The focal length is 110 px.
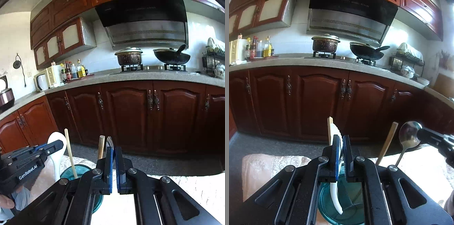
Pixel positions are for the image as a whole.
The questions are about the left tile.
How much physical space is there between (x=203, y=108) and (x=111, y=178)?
82.6cm

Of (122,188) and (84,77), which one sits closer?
(122,188)

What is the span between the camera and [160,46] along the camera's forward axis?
93.4 centimetres

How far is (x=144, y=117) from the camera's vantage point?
0.80 m

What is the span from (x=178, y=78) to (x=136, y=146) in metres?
0.70

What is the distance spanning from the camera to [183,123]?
0.68m

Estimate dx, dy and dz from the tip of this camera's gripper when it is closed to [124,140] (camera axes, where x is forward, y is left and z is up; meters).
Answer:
(0.846, -0.115, -0.210)

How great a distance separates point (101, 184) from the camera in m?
0.06

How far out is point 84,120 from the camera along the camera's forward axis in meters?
1.05

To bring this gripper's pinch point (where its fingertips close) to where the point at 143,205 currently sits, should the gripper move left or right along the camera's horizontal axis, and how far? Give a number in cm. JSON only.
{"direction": "right", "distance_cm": 1.8}

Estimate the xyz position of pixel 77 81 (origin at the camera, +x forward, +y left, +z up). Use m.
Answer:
(0.939, 0.326, 0.299)

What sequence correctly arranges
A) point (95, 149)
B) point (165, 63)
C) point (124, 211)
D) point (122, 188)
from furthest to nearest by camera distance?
point (95, 149) > point (165, 63) > point (124, 211) > point (122, 188)

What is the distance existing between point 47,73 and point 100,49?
775mm

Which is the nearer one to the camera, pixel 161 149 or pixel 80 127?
pixel 161 149

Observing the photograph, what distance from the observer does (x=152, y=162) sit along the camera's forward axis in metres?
0.90

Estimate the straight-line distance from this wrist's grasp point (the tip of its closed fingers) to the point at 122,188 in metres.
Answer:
0.07

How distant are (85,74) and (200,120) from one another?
1.28 m

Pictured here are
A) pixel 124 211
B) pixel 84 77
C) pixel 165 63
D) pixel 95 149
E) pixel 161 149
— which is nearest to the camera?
pixel 124 211

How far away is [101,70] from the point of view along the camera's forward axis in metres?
1.35

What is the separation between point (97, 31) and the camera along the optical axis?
112.0 cm

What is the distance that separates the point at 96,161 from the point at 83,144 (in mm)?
352

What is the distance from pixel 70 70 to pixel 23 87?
0.86 meters

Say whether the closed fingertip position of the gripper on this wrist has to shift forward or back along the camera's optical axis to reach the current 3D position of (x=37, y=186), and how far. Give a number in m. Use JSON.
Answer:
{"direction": "forward", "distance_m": 0.133}

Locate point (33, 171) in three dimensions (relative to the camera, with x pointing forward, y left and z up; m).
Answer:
(0.086, 0.094, -0.066)

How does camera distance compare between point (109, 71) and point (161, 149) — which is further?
point (109, 71)

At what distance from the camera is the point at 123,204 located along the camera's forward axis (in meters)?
0.21

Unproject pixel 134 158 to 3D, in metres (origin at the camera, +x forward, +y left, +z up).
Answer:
(0.993, -0.226, -0.461)
